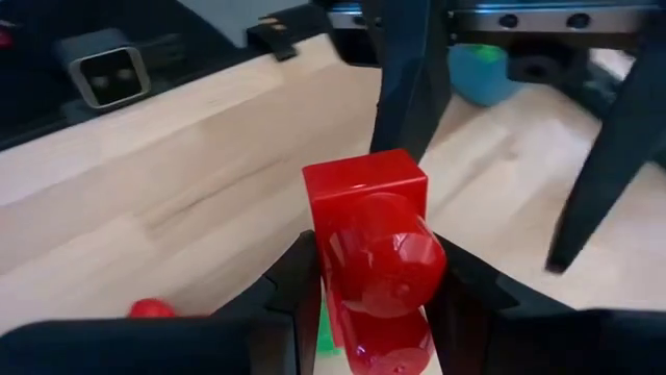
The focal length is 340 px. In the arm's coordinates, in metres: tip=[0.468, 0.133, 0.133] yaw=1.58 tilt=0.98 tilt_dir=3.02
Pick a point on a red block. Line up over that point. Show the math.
Red block: pixel (369, 229)
Spot straight below the gripper: (368, 247)
Gap right in the picture ≈ -0.012 m
Gap up in the picture ≈ -0.015 m (measured in the arm's xy plane; from this camera angle, the point appears above the landing spot)
Picture right, in the arm's axes = (cos(yaw), sin(yaw)) = (cos(1.58), sin(1.58)) = (-0.009, 1.000)
Picture up, in the arm's axes = (-sin(yaw), cos(yaw)) = (-1.000, -0.009)
Move = gap right × picture right + gap up × picture up = -0.012 × (-0.009, 1.000) + (-0.015) × (-1.000, -0.009) = (0.015, -0.012) m
New position = tip + move = (0.468, 0.133) + (0.015, -0.012) = (0.483, 0.121) m
Length of the move = √(0.015² + (-0.012)²) = 0.019 m
Lined up already (within 0.02 m)? 0.019 < 0.02, so yes
